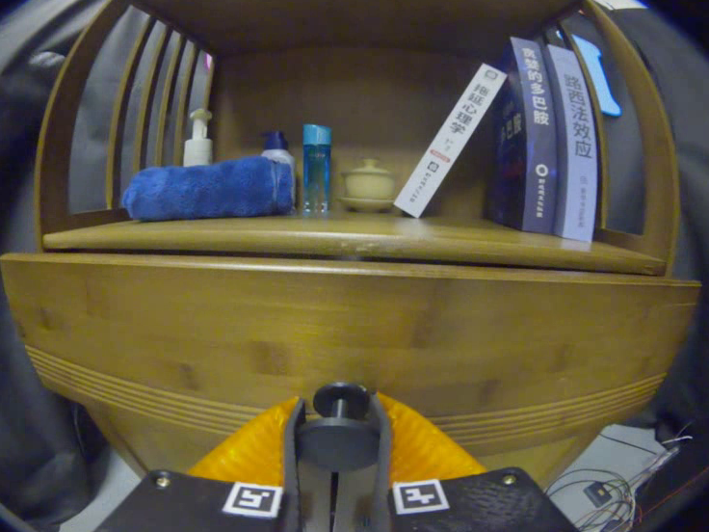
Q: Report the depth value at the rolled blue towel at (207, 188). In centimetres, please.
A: roughly 26.2 centimetres
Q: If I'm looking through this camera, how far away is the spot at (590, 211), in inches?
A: roughly 9.3 inches
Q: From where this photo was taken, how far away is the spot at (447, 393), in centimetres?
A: roughly 15.0 centimetres
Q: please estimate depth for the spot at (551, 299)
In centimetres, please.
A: roughly 13.9 centimetres
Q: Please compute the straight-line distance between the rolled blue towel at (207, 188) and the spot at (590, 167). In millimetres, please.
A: roughly 365 millimetres
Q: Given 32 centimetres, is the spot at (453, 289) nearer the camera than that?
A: yep
